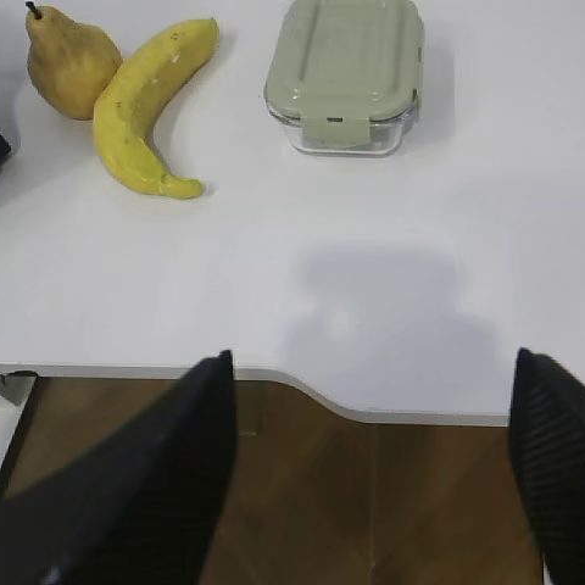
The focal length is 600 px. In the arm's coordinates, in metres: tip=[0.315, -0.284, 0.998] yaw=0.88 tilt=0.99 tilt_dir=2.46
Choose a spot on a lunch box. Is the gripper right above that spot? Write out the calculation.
Lunch box: at (345, 72)
Spot straight below the gripper: (369, 546)
Offset right in the picture ≈ -0.013 m
Offset up in the picture ≈ 0.287 m
Picture right, in the arm's axes = (cos(yaw), sin(yaw)) = (cos(0.88), sin(0.88)) = (0.637, 0.771)
Picture up, in the arm's axes = (-sin(yaw), cos(yaw)) = (-0.771, 0.637)
Move = offset right * picture right + offset up * picture up = -0.013 * (0.637, 0.771) + 0.287 * (-0.771, 0.637) = (-0.230, 0.173) m
New position = tip + move = (0.315, -0.284) + (-0.230, 0.173) = (0.085, -0.111) m
Distance to move = sqrt((-0.230)^2 + 0.173^2) = 0.288 m
Lined up (within 0.02 m)? 0.288 >= 0.02, so no
